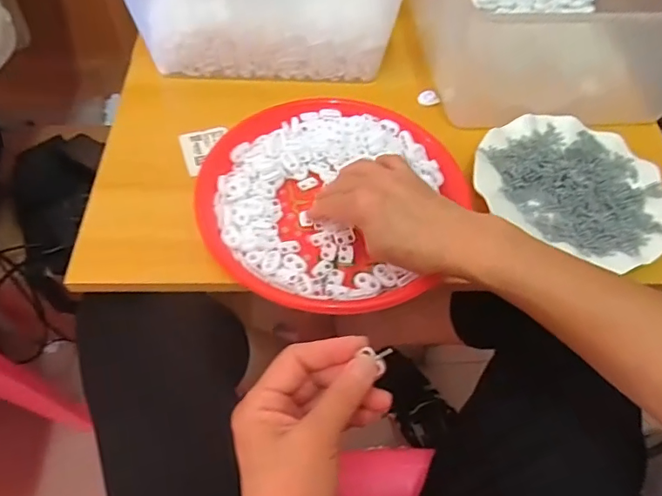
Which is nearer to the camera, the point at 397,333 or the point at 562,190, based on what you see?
the point at 562,190

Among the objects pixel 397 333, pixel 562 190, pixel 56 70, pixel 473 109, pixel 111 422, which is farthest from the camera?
pixel 56 70

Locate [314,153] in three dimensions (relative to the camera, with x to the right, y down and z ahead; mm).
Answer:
(-16, -91, 478)

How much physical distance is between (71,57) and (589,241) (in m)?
1.017

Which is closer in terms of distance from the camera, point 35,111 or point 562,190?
point 562,190

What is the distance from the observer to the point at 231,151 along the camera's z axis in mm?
472

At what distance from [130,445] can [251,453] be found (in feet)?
0.718

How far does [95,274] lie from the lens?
1.378 ft

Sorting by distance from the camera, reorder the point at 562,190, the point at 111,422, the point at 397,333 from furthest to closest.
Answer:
the point at 397,333
the point at 562,190
the point at 111,422

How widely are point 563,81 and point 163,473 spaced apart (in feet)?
1.881

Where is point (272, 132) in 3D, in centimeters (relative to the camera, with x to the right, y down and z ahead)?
(-5.8, -11.4, 49.1)

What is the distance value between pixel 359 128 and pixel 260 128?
9.9cm

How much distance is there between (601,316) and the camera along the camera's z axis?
29.9cm

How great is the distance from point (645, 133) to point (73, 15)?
3.294 ft

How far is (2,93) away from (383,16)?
33.60 inches

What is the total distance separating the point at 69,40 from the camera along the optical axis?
3.252 feet

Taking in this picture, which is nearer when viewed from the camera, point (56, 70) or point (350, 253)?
point (350, 253)

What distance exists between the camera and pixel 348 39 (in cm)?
52.1

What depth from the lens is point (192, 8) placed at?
492 mm

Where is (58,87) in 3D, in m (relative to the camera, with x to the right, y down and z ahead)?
(-0.559, -0.330, 1.022)

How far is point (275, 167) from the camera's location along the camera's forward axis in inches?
18.47

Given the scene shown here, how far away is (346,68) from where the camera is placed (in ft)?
1.798

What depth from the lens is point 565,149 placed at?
499 mm
